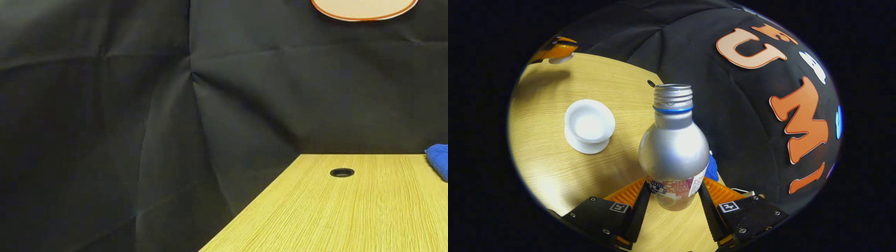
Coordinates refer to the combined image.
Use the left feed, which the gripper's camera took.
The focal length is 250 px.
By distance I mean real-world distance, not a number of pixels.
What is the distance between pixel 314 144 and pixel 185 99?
1.229ft

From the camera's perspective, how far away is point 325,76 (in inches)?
22.54

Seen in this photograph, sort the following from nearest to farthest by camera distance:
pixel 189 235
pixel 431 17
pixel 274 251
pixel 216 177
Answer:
pixel 274 251
pixel 431 17
pixel 189 235
pixel 216 177

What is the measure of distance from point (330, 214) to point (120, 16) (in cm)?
61.5

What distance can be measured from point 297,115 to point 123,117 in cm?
42.5

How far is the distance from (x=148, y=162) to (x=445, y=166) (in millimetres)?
652

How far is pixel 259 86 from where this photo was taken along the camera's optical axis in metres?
0.641

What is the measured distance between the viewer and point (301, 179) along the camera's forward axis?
531 mm

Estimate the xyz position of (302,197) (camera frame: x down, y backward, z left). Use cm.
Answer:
(15.6, -43.8, -14.6)

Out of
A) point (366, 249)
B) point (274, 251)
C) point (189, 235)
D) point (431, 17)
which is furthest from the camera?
point (189, 235)

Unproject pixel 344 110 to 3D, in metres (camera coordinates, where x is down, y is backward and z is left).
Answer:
(-0.049, -0.572, -0.299)

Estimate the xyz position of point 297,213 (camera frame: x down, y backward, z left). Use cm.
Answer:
(16.7, -37.9, -11.9)

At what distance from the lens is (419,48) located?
418mm

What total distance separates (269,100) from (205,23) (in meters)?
0.317

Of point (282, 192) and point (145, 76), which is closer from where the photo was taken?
point (282, 192)

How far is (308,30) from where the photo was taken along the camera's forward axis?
564 millimetres

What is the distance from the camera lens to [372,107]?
53.0 cm

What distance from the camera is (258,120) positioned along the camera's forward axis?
0.664 m

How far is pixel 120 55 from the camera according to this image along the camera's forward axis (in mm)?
484

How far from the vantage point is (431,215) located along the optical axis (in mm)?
249

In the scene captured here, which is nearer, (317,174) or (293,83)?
(317,174)

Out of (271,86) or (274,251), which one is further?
(271,86)

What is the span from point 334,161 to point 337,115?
0.137 m
